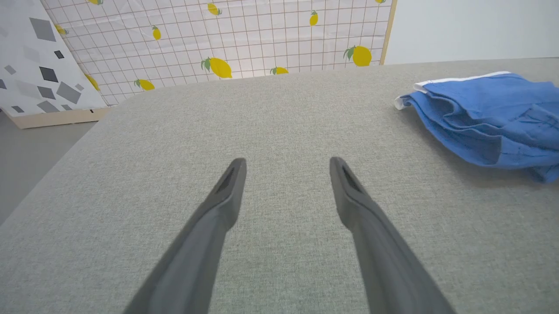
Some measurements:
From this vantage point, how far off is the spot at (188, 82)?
92.1cm
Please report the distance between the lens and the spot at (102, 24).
75.3cm
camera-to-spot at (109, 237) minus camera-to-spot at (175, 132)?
-10.2cm
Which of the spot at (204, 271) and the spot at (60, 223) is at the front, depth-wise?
The spot at (204, 271)
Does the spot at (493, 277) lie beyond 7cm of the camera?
Yes
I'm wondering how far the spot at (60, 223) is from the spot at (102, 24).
87.5cm
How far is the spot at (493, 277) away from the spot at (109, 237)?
30.2cm
